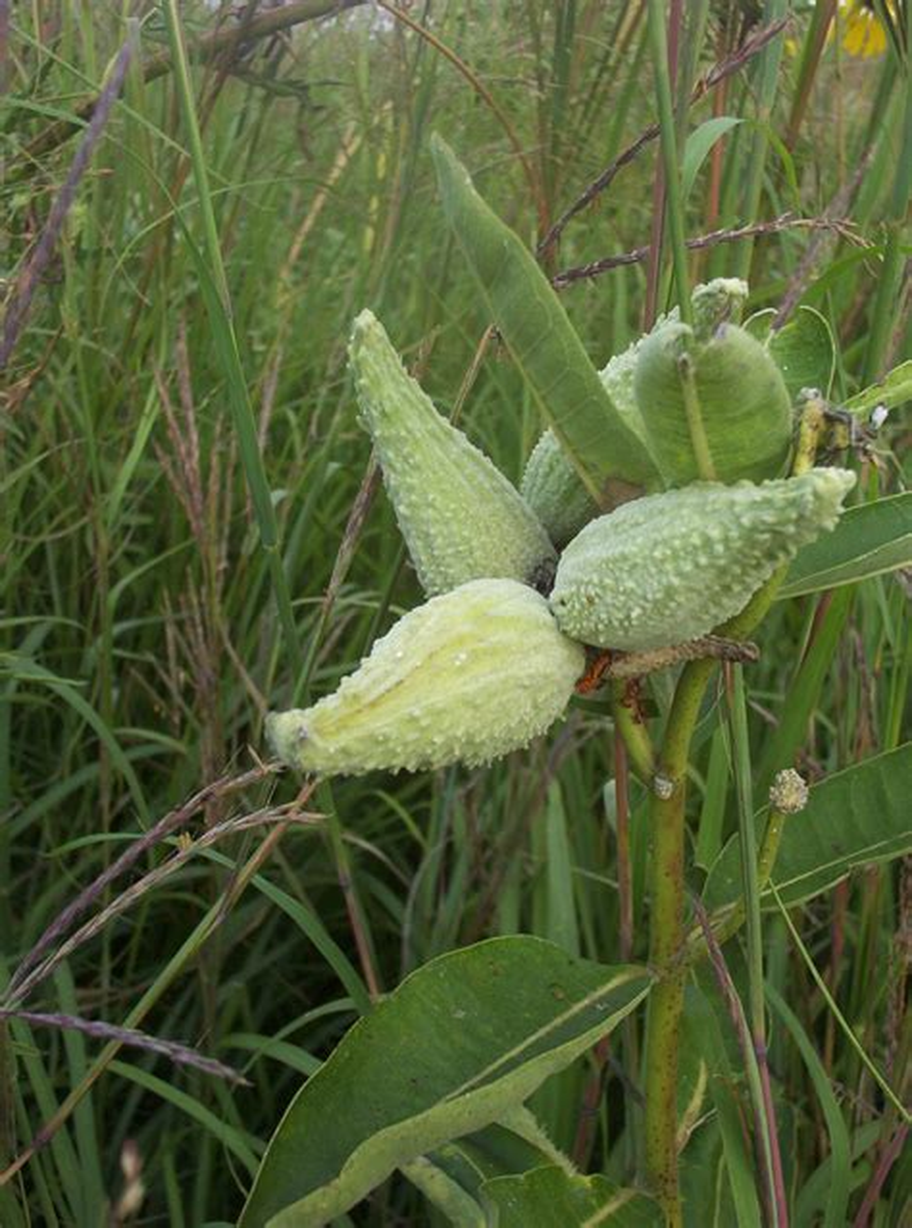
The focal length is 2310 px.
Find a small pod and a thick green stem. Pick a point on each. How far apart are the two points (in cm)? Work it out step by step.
Small pod: pixel (443, 688), depth ≈ 63.2 cm
Thick green stem: pixel (674, 878), depth ≈ 74.0 cm
Gap across the image ≈ 9.7 cm
Depth gap = 74.0 - 63.2 = 10.8 cm
Straight-line distance = sqrt(gap across the image^2 + depth gap^2) = sqrt(9.7^2 + 10.8^2) = 14.5 cm
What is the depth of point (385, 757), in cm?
63.0
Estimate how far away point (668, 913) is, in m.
0.743
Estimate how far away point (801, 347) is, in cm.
72.9
